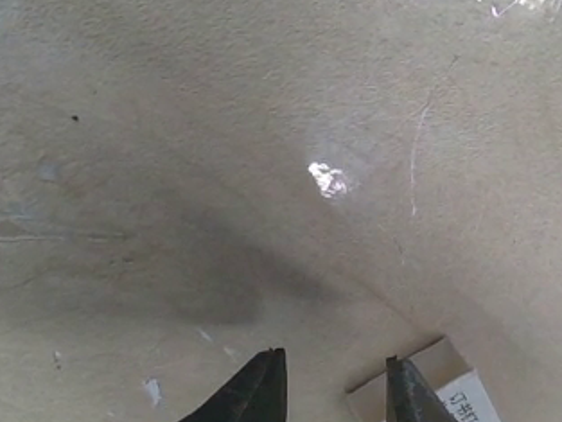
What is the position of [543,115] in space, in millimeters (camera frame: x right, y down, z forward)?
(58, -21, 150)

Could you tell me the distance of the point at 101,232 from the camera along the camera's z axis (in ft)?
0.473

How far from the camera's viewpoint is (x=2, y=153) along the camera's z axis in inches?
5.26

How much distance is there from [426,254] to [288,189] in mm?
38

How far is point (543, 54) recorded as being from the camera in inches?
5.65

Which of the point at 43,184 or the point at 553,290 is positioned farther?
the point at 553,290

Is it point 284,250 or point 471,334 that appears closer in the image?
point 284,250

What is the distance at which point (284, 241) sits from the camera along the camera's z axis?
6.04 inches

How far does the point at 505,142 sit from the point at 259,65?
0.058 m

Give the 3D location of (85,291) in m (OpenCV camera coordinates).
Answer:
(-0.040, 0.017, 0.150)

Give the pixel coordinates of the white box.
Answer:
[467,406]

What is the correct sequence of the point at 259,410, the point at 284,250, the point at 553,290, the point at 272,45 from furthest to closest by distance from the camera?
the point at 553,290, the point at 284,250, the point at 272,45, the point at 259,410

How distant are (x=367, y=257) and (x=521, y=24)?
0.060 metres

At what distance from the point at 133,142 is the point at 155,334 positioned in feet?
0.149

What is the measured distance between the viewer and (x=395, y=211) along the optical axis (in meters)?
0.155

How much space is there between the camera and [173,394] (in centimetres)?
16.7

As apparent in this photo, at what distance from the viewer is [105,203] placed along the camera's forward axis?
142 millimetres

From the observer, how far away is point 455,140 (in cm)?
14.9
